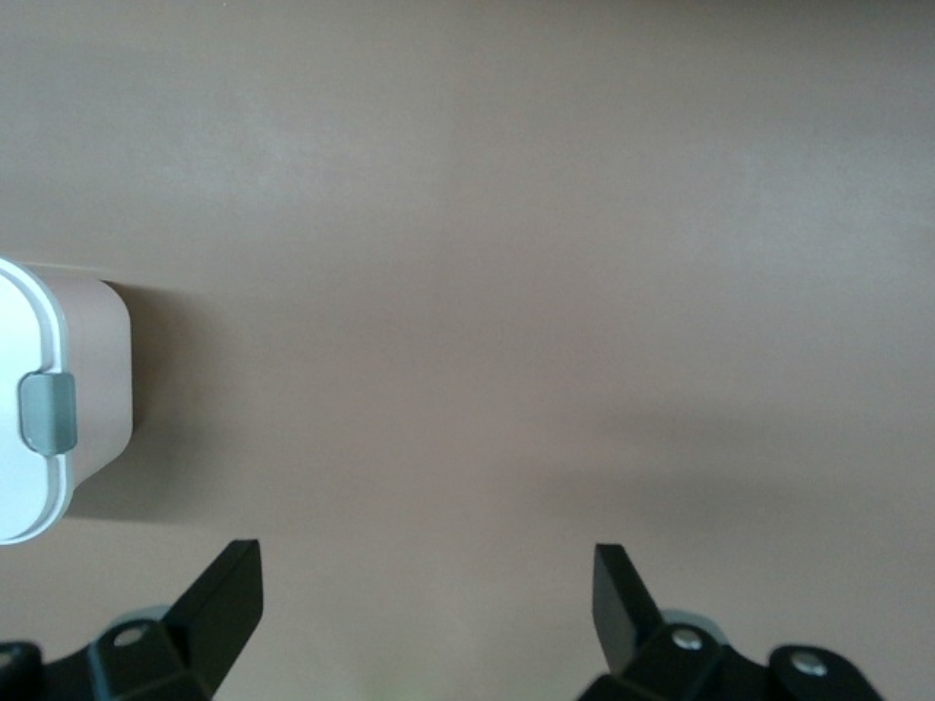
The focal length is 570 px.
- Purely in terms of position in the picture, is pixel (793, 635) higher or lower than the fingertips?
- lower
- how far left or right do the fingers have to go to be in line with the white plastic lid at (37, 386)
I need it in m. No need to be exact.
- 0.32 m to the left
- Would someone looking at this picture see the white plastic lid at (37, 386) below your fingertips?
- no
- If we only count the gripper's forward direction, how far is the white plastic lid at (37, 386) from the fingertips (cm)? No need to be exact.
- 27 cm
